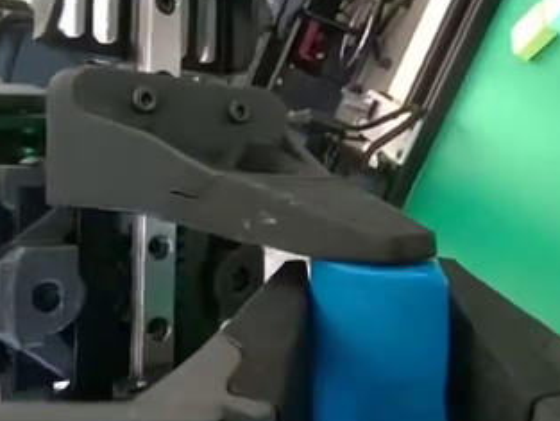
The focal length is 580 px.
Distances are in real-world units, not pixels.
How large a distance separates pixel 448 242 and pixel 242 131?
1.183 ft

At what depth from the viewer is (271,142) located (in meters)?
0.142

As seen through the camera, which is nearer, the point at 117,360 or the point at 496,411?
the point at 496,411

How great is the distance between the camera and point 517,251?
1.245 ft

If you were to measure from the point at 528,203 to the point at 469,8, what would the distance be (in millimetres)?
228

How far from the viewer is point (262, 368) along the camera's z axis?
66mm

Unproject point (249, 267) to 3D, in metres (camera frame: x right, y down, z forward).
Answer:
(-0.008, 0.016, 0.164)

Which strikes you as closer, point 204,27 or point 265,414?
point 265,414

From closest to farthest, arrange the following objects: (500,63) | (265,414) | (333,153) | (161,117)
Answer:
(265,414)
(161,117)
(500,63)
(333,153)

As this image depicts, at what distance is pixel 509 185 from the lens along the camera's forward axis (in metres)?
0.411

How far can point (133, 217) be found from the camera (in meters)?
0.145

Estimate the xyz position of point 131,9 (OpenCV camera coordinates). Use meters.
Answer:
(-0.039, -0.053, 0.151)

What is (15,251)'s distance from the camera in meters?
0.138

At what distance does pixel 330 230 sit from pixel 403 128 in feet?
1.611

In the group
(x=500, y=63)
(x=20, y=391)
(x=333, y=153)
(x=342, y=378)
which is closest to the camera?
(x=342, y=378)

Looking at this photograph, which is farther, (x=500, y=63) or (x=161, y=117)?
(x=500, y=63)

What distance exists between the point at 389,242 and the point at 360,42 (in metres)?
3.532

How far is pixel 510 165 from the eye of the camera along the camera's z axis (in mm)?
416

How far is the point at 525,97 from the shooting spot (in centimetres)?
42.6

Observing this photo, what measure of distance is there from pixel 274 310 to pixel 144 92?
0.211 feet

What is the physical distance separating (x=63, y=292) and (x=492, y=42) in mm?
463

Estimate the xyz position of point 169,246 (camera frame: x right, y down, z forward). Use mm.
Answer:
(-27, 9, 145)

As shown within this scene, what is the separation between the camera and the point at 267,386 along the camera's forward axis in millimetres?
62
